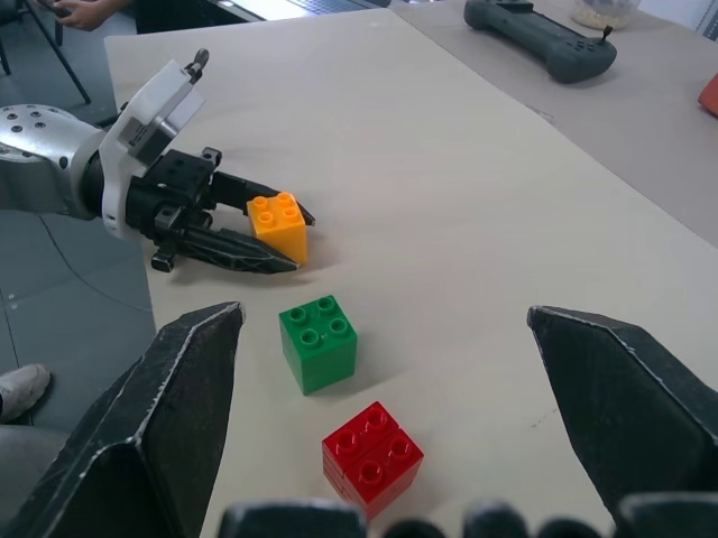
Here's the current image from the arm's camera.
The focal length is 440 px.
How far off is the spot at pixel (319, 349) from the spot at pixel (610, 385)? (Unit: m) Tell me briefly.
Straight line: 0.155 meters.
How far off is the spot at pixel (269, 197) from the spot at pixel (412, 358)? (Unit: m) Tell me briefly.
Straight line: 0.142 meters.
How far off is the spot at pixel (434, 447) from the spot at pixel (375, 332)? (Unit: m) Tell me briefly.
Straight line: 0.074 meters.
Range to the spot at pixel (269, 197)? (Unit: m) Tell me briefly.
It's roughly 0.301 meters from the lens.
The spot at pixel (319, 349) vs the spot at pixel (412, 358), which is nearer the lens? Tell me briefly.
The spot at pixel (319, 349), it seems.
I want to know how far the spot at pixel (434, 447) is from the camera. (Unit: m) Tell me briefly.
The camera is 0.219 meters from the spot at pixel (434, 447).
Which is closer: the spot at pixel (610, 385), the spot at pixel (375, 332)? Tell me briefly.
Should be the spot at pixel (610, 385).
